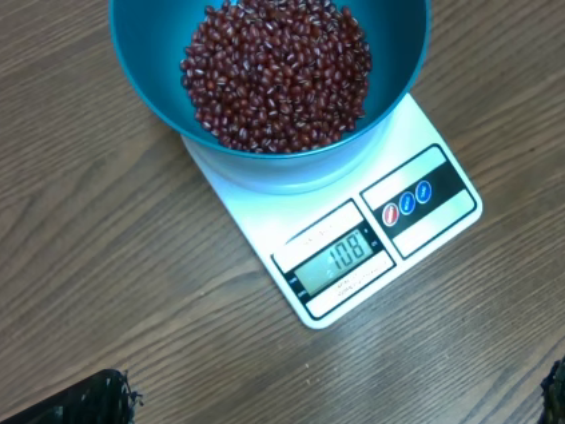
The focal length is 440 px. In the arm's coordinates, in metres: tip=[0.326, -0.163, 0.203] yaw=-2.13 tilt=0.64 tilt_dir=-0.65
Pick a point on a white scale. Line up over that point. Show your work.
White scale: at (345, 216)
Where the gripper would land: (319, 345)
Error right in the picture ~ 0.016 m
Error up in the picture ~ 0.086 m
Picture right, in the arm's axes = (cos(yaw), sin(yaw)) = (cos(-2.13), sin(-2.13)) = (-0.531, -0.848)
Picture up, in the arm's axes = (-sin(yaw), cos(yaw)) = (0.848, -0.531)
Move = error right * picture right + error up * picture up = 0.016 * (-0.531, -0.848) + 0.086 * (0.848, -0.531) = (0.064, -0.059) m
New position = tip + move = (0.326, -0.163) + (0.064, -0.059) = (0.390, -0.222) m
Length of the move = sqrt(0.064**2 + (-0.059)**2) = 0.087 m
Lined up before the move (within 0.02 m)? 0.087 >= 0.02, so no
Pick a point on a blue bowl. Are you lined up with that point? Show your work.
Blue bowl: at (155, 24)
Where the gripper would land: (319, 345)
Error right in the picture ~ -0.100 m
Error up in the picture ~ 0.185 m
Picture right, in the arm's axes = (cos(yaw), sin(yaw)) = (cos(-2.13), sin(-2.13)) = (-0.531, -0.848)
Picture up, in the arm's axes = (-sin(yaw), cos(yaw)) = (0.848, -0.531)
Move = error right * picture right + error up * picture up = -0.100 * (-0.531, -0.848) + 0.185 * (0.848, -0.531) = (0.210, -0.013) m
New position = tip + move = (0.326, -0.163) + (0.210, -0.013) = (0.536, -0.176) m
Length of the move = sqrt(0.210**2 + (-0.013)**2) = 0.210 m
Lined up (within 0.02 m)? 0.210 >= 0.02, so no
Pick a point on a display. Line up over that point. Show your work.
Display: at (347, 253)
Where the gripper would land: (319, 345)
Error right in the picture ~ 0.018 m
Error up in the picture ~ 0.062 m
Picture right, in the arm's axes = (cos(yaw), sin(yaw)) = (cos(-2.13), sin(-2.13)) = (-0.531, -0.848)
Picture up, in the arm's axes = (-sin(yaw), cos(yaw)) = (0.848, -0.531)
Move = error right * picture right + error up * picture up = 0.018 * (-0.531, -0.848) + 0.062 * (0.848, -0.531) = (0.043, -0.048) m
New position = tip + move = (0.326, -0.163) + (0.043, -0.048) = (0.369, -0.211) m
Length of the move = sqrt(0.043**2 + (-0.048)**2) = 0.064 m
Lined up before the move (within 0.02 m)? 0.064 >= 0.02, so no
